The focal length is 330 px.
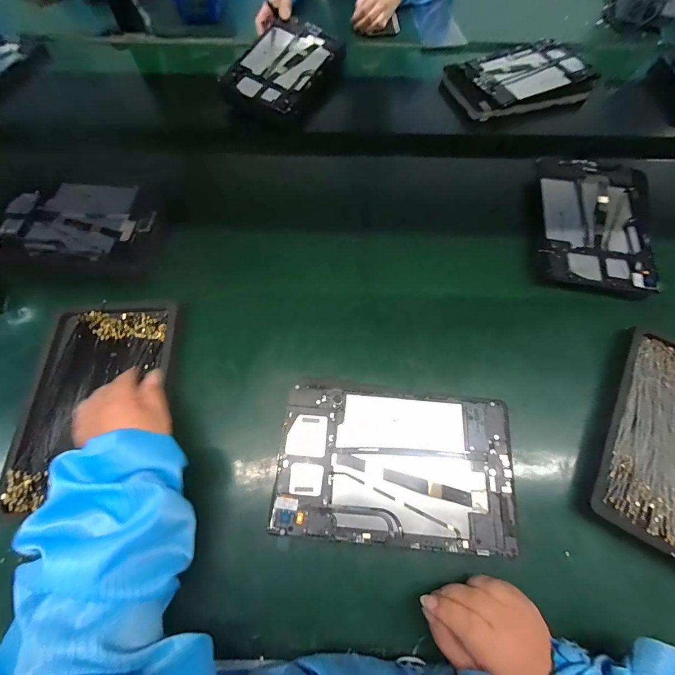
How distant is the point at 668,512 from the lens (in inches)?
13.42

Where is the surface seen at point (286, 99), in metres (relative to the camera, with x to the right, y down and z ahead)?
(-0.092, -0.431, 0.602)

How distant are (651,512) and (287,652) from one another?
1.267 feet

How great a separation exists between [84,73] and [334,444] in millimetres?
1011

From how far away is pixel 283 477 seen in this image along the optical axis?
1.127 ft

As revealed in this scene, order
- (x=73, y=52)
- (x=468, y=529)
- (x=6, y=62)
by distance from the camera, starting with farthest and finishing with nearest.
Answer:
(x=73, y=52) → (x=6, y=62) → (x=468, y=529)

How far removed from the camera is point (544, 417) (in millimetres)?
393

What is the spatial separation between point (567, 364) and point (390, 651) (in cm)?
36.1

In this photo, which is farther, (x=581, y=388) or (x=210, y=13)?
(x=210, y=13)

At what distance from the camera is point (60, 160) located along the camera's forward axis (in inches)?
21.68

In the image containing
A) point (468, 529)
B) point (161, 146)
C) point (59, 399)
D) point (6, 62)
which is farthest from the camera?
point (6, 62)

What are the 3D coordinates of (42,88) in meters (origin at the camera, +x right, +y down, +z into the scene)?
(-0.635, -0.535, 0.713)

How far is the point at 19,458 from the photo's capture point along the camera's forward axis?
0.35 meters

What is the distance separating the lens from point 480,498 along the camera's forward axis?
338mm

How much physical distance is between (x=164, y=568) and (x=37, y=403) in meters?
0.26

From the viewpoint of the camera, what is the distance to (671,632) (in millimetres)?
315

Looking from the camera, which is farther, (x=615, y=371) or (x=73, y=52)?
(x=73, y=52)

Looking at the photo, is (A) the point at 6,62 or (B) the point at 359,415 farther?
(A) the point at 6,62

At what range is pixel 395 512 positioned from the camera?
1.088 ft

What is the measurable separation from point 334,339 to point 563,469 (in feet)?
0.97

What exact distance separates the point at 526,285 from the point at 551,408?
170mm

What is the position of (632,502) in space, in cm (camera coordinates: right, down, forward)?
(30.6, 17.2, 34.5)

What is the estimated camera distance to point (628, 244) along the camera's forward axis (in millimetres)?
476
